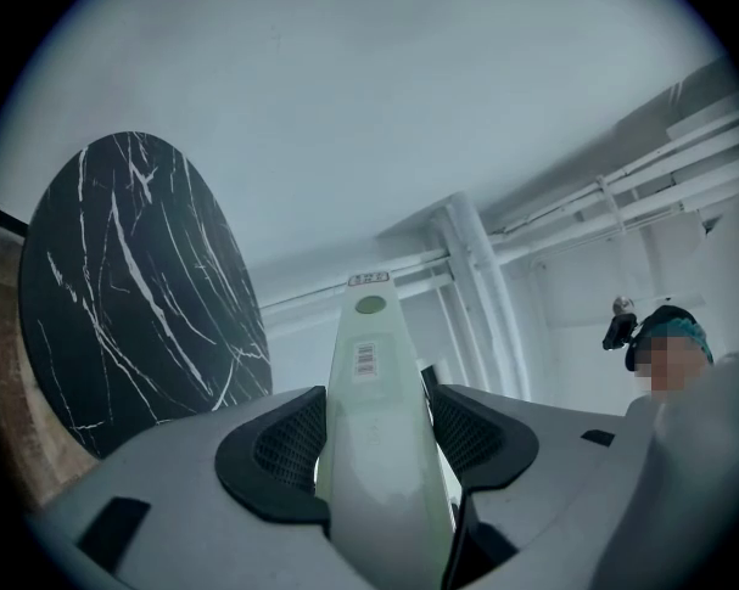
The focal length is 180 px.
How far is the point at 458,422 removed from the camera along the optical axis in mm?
64

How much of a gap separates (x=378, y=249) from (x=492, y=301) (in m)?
0.899

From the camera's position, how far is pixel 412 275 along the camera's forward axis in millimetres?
1268

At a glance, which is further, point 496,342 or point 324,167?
point 496,342

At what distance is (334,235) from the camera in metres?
1.167

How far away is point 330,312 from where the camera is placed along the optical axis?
1047 millimetres

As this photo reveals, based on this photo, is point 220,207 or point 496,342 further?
point 496,342

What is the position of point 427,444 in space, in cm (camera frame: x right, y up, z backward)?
(2.6, -7.0, -6.9)

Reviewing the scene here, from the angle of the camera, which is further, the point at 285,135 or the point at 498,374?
the point at 498,374

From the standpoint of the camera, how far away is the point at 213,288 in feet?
1.377

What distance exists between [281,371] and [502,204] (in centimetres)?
225.9

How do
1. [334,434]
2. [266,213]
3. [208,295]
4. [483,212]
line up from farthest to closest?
[483,212]
[266,213]
[208,295]
[334,434]

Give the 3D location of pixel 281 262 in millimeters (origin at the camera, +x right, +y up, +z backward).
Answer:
(-622, 234, -1236)

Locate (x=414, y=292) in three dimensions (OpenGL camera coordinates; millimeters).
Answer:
(303, 17, -1214)

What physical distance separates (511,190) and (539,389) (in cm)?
219.0

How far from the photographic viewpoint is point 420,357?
1359 millimetres

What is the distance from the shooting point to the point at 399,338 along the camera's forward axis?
0.117 metres

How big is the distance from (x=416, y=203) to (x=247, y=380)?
3.967 ft

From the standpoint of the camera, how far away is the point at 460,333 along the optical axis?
4.741 ft

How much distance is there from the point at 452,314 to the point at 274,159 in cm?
152.9

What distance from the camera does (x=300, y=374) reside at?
1147mm

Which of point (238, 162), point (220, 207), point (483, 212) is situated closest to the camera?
point (238, 162)

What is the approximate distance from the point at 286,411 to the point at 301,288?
1.041m
